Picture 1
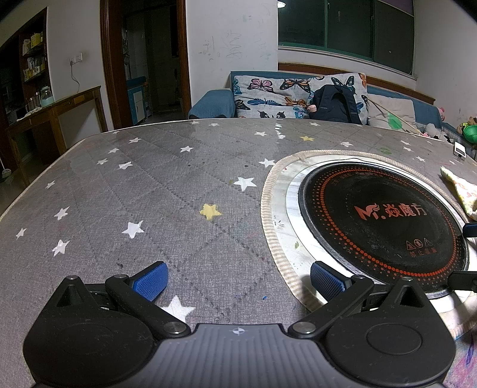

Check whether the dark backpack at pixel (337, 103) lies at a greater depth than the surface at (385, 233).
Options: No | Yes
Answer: Yes
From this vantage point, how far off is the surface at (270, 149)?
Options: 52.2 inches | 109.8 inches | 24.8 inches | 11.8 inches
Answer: 11.8 inches
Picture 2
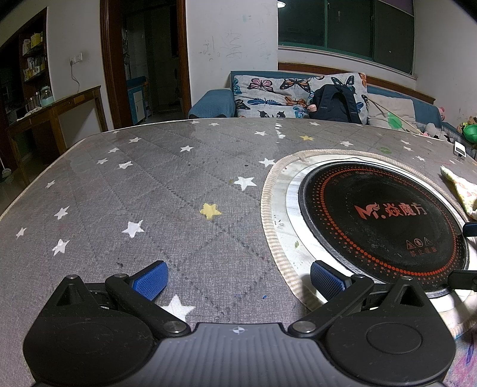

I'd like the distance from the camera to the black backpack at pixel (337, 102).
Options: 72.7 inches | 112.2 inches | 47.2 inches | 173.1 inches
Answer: 47.2 inches
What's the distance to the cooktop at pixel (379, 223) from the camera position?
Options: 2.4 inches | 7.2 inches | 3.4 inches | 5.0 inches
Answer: 7.2 inches
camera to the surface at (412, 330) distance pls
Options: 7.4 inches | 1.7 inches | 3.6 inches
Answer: 1.7 inches
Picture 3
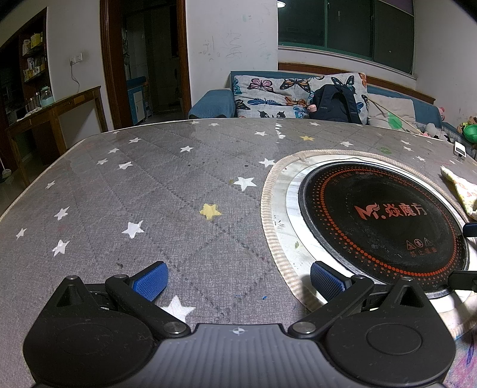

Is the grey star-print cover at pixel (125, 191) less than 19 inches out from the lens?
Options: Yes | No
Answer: Yes
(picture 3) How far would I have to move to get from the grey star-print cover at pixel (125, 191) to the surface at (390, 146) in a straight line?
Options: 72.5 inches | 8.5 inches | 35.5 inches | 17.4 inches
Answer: 17.4 inches
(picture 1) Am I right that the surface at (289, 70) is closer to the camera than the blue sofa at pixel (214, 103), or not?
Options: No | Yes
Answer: No
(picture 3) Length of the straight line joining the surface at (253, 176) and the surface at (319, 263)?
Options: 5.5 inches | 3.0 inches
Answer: 5.5 inches
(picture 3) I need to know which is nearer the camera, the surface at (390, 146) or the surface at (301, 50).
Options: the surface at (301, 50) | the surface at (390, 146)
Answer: the surface at (390, 146)
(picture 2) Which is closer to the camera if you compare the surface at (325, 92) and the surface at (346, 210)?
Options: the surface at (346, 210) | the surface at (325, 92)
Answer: the surface at (346, 210)
